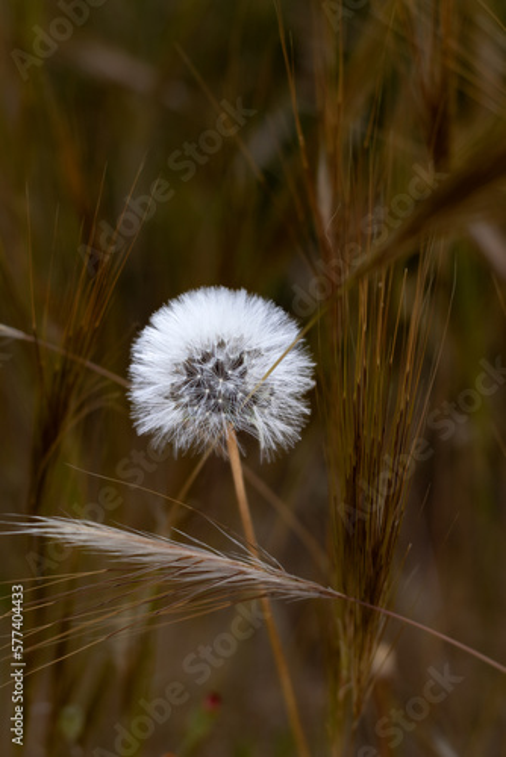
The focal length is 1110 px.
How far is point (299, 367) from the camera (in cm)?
24.2
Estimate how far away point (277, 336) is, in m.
0.240
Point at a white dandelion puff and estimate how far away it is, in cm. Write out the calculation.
Position in the image: (220, 373)
Opposite edges: (131, 370), (311, 376)
Size in pixels = √((311 - 131)² + (376 - 370)²) = 180 px
True size ≈ 3.9 cm
Depth = focal length · true size / size in pixels = 1110 · 3.9 / 180 = 24.1 cm
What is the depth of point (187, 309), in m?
0.241
